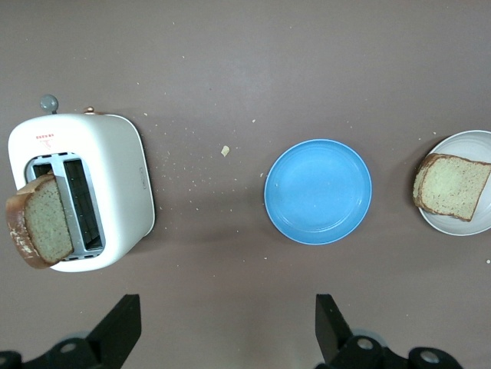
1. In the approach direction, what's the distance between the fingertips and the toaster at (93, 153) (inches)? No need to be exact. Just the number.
9
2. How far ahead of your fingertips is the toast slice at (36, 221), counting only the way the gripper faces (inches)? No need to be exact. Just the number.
7
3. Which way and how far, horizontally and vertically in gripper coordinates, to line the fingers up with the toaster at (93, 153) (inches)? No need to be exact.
left: 8 and up: 3
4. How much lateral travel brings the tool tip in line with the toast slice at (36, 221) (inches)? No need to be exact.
left: 10
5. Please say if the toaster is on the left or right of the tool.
left
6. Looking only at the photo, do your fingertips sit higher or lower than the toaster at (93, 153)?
lower
